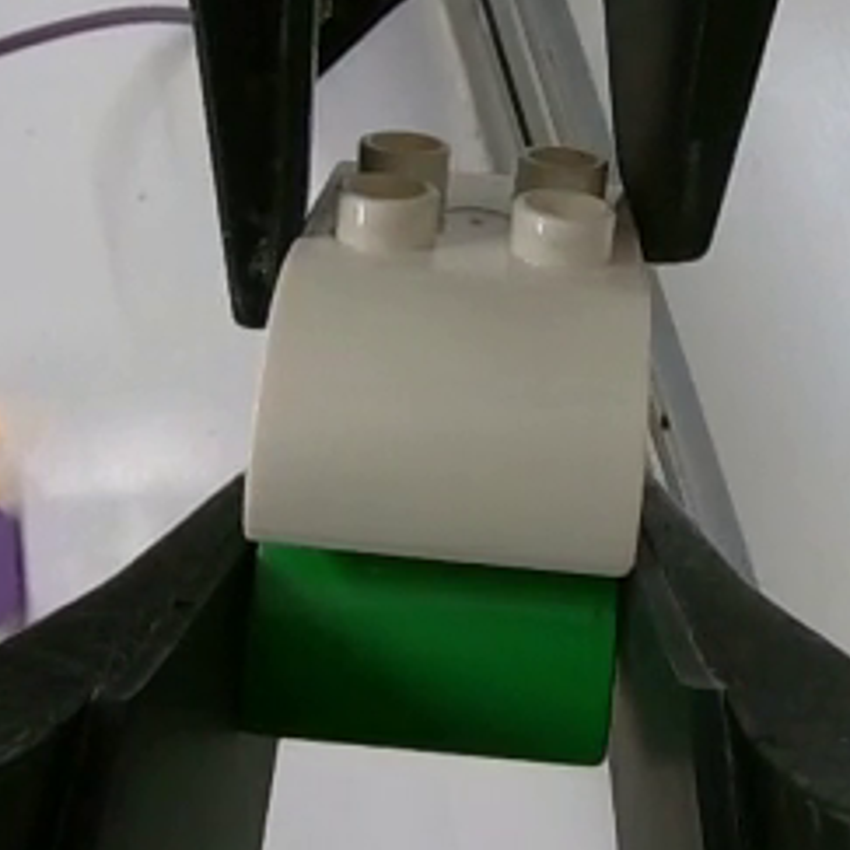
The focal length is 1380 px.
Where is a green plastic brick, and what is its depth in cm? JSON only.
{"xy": [428, 659], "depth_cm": 11.4}
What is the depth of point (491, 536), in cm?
10.9
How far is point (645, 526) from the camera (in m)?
0.119
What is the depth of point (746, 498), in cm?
36.8
